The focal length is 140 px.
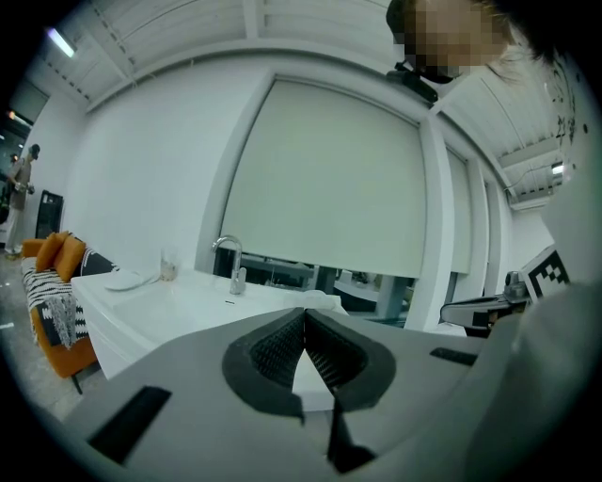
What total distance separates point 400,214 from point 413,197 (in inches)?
9.16

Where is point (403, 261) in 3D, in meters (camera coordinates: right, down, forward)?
(0.771, 0.165, 0.939)

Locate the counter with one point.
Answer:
(169, 302)

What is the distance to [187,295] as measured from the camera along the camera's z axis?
1.543ft

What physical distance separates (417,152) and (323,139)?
3.116 ft

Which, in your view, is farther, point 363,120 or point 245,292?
point 363,120

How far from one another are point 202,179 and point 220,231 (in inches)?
12.89

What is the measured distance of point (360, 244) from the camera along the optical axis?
0.901m

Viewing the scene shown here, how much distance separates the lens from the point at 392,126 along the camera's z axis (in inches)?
38.68

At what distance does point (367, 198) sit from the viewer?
0.917m

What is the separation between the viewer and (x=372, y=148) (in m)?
0.941

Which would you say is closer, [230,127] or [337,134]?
[230,127]

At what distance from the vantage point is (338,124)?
0.916 metres

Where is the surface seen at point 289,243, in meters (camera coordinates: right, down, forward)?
(-0.080, 0.023, 0.850)

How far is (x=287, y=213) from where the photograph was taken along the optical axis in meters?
0.854

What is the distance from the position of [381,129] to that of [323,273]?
4.385 ft

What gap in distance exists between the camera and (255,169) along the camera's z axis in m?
0.840
